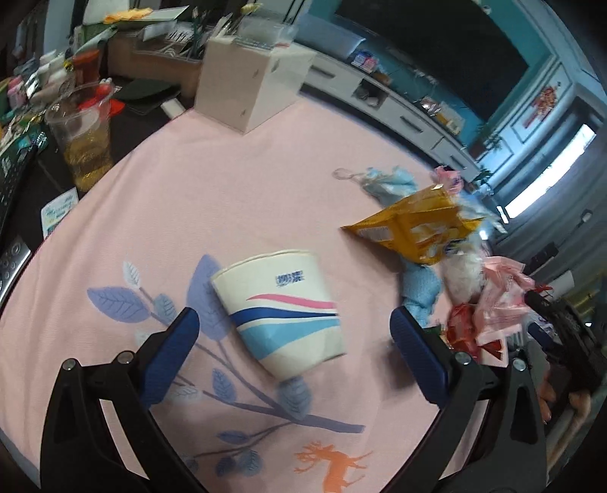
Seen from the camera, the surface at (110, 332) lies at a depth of 4.8 in.
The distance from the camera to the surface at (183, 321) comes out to 3.7 in.
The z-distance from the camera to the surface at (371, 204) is 12.3 in.
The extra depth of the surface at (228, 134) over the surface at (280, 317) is 5.4 in.
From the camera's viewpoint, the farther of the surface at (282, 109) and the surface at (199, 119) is the surface at (282, 109).
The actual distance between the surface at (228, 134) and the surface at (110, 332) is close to 10.6 in.
